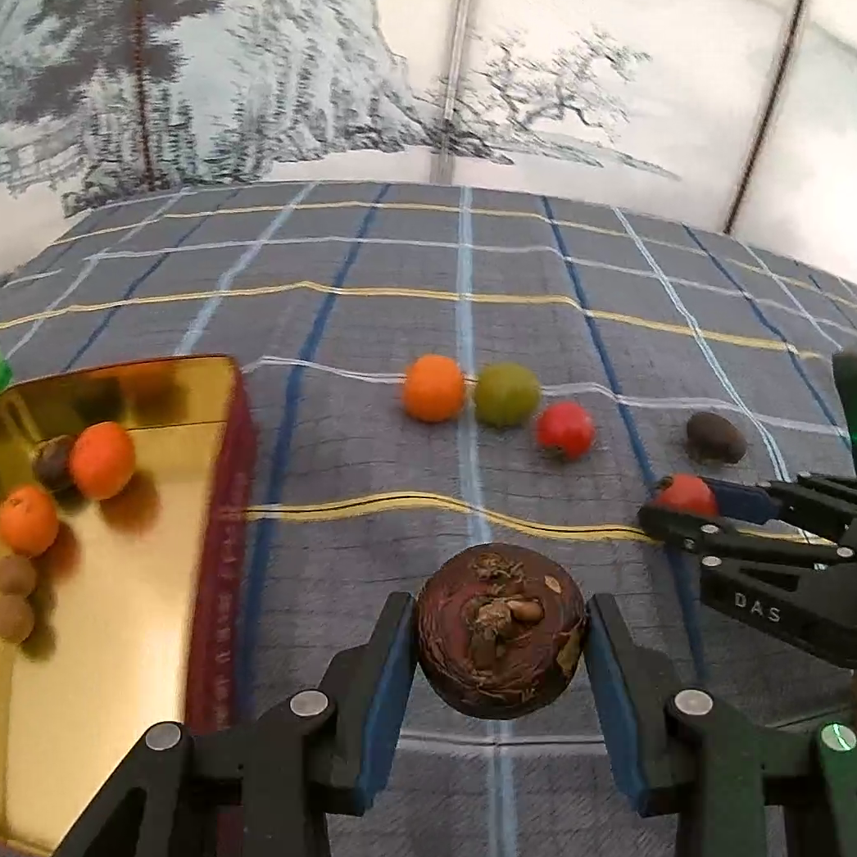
Without touching the camera, which way should the dark brown round fruit near (712, 437) be moved sideways so that it's centred horizontally in the frame?
Options: right | left
left
If the gripper fingers can only open to 1.5 centimeters, is the orange fruit near (434, 382) narrow enough to fit between them?
Options: Yes | No
No
To end up at the dark brown round fruit near (712, 437), should the large dark brown fruit near (503, 618) be nudged left or right?
Options: left | right
right
